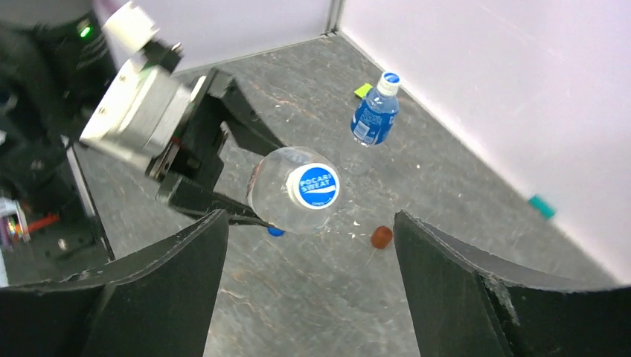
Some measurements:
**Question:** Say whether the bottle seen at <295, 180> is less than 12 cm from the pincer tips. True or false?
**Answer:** true

